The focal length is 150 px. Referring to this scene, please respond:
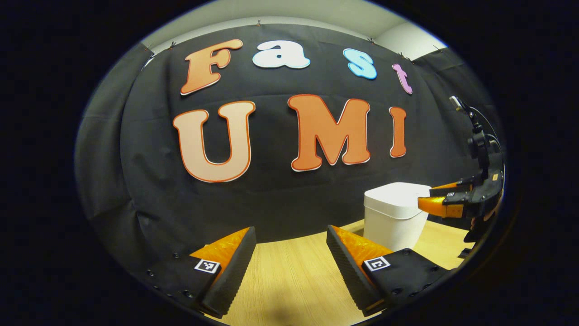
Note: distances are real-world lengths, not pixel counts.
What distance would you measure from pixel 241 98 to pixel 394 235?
0.681m

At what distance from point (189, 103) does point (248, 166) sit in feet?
1.137

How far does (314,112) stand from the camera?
0.480 meters

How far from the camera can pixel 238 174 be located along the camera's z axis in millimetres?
467

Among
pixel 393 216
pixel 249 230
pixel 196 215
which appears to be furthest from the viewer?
pixel 196 215

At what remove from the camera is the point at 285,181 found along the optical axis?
1.674ft

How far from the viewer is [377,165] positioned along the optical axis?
0.591m

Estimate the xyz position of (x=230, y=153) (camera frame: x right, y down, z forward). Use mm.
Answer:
(-191, -45, 448)

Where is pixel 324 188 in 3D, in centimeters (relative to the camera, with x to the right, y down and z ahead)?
(14.0, 10.1, 55.1)

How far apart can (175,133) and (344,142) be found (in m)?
0.640

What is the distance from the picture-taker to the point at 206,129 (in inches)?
16.38

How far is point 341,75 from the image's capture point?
476 millimetres

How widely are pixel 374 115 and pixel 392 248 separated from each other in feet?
2.001

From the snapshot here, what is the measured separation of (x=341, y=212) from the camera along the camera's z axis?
598 millimetres

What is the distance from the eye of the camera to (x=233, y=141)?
0.442m

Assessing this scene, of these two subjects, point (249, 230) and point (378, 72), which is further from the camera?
point (378, 72)

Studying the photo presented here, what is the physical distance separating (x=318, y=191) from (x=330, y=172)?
96 mm

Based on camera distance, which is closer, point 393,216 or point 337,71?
point 393,216

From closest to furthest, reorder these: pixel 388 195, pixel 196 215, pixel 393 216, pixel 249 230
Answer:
pixel 249 230, pixel 393 216, pixel 388 195, pixel 196 215

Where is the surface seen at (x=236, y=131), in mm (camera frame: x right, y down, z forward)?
(-170, -125, 438)

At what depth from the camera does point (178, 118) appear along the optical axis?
38.1cm

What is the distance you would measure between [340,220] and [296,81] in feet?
2.294

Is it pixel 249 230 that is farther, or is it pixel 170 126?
pixel 170 126
